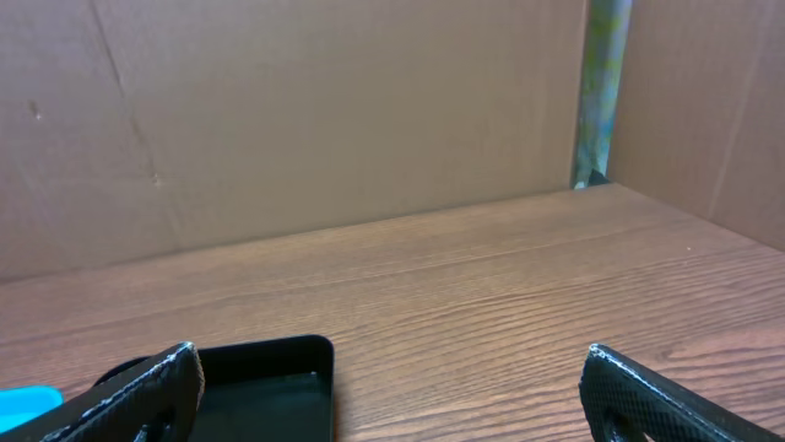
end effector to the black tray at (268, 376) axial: 18.1 cm
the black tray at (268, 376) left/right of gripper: left
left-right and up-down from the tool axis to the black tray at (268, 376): 10.5 cm to the left and 19.2 cm down
